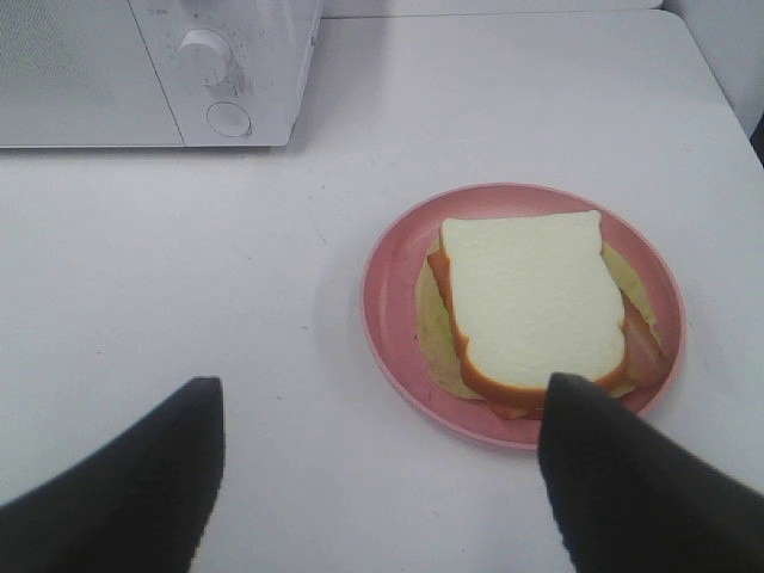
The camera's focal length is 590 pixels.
* **end effector advance needed to reach the sandwich near (531, 300) (cm):** 23.4
* **fingertip plane to the round pink plate near (388, 300) (cm):** 28.2
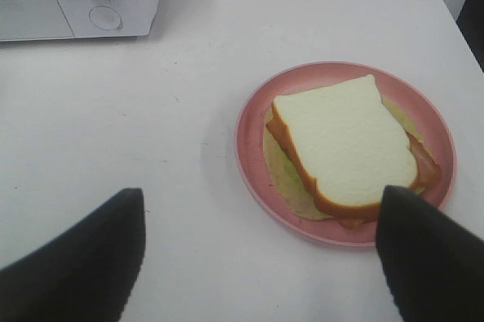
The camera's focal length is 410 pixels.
* **end effector advance needed to reach the round pink plate near (254, 163) (cm):** 25.6
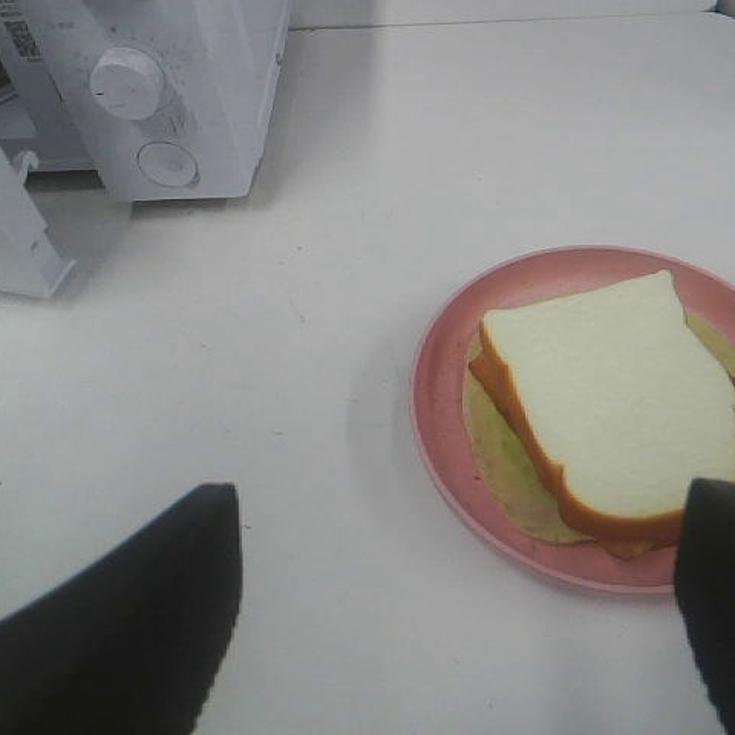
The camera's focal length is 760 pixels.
* **end effector advance needed to reach the pink plate near (446, 415) (cm):** 26.5
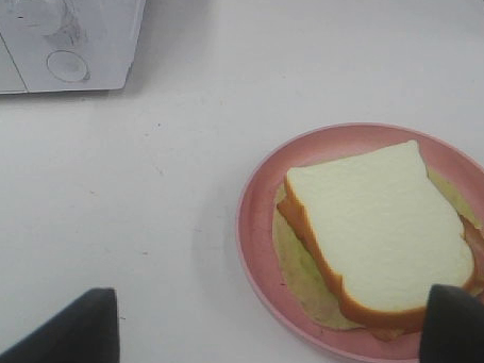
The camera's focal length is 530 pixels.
* **end effector advance needed to reach the sandwich near (381, 234) (cm):** 22.3
